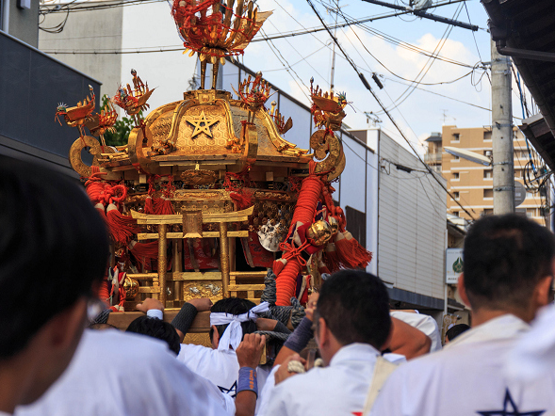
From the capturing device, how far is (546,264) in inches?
82.8

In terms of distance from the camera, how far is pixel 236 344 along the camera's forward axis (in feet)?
15.8

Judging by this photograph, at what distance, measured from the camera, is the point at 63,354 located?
1325 millimetres

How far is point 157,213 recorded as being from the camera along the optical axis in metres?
7.54

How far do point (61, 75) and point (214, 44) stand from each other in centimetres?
623

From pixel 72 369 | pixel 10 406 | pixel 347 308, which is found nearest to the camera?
pixel 10 406

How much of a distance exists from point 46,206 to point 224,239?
598cm

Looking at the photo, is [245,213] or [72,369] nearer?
[72,369]

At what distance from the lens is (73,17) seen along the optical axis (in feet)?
68.1

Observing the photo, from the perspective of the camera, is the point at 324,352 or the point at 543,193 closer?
the point at 324,352

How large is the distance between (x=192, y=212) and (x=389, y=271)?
21.2 meters

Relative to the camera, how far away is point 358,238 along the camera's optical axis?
960 inches

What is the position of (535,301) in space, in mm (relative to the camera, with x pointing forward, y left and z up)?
(2108, -715, -260)

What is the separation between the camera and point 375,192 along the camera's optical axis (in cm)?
2651

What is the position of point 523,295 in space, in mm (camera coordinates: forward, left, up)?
(2096, -678, -240)

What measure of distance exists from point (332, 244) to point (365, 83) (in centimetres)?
821

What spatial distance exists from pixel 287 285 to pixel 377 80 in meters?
10.2

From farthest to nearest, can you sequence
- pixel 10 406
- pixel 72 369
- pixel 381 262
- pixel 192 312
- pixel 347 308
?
pixel 381 262
pixel 192 312
pixel 347 308
pixel 72 369
pixel 10 406

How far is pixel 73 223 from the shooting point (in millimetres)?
1272

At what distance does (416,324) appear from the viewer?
3.95 m

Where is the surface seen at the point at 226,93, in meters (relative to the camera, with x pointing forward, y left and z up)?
(8.07, 0.54, 1.21)

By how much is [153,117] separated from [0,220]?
687cm

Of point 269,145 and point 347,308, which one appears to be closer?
point 347,308
